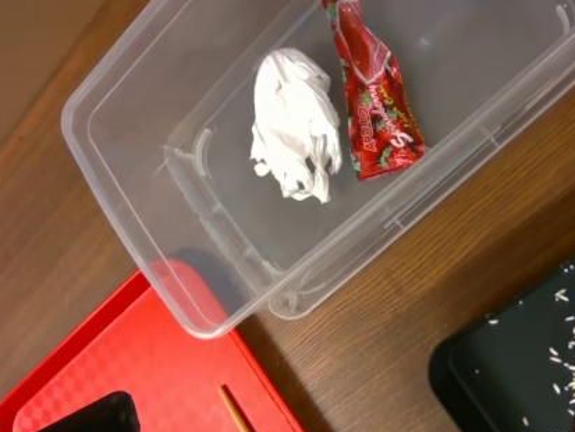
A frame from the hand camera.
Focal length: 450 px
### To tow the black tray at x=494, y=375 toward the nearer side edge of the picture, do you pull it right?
yes

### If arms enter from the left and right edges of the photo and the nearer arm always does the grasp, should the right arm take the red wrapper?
yes

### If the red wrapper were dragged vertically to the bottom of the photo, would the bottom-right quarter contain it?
yes

